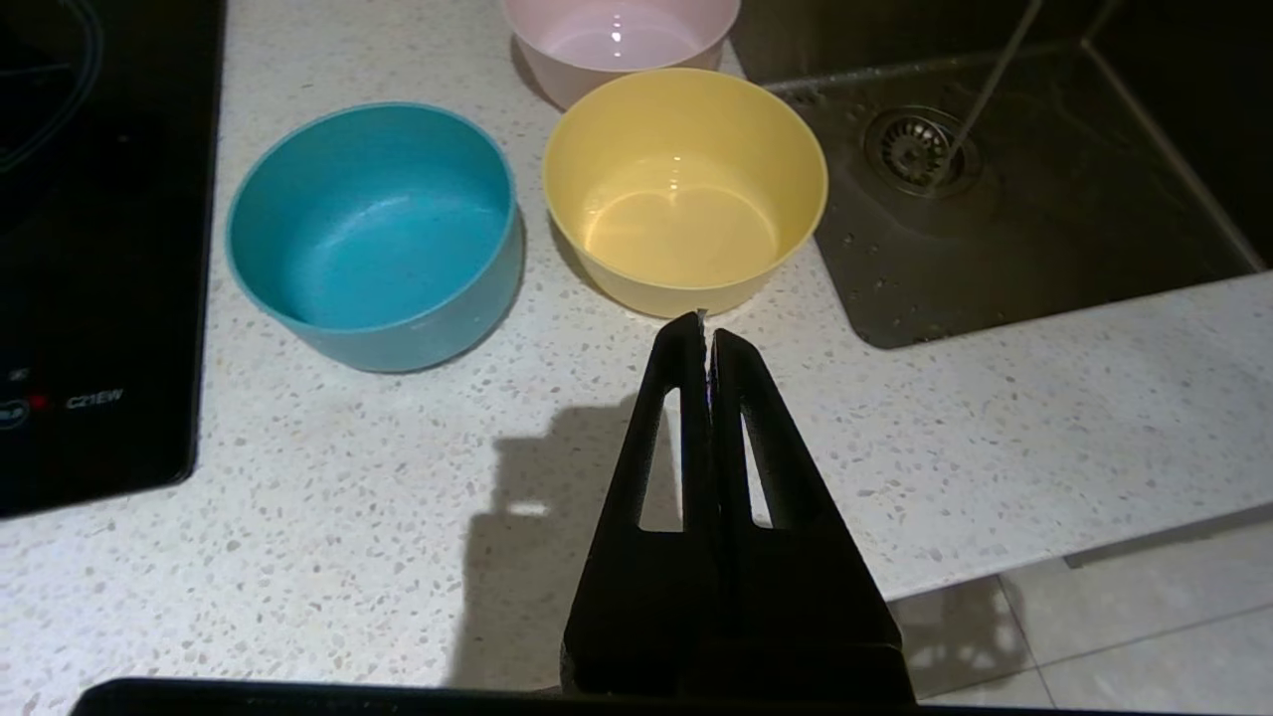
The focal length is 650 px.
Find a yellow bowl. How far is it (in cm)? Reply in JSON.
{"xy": [682, 160], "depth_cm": 33.6}
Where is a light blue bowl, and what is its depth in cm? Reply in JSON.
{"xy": [373, 235], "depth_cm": 31.3}
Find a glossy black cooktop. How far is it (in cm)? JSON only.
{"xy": [107, 61], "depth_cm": 36.1}
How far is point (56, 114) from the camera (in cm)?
34.2
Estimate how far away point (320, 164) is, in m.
0.292
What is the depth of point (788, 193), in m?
0.307
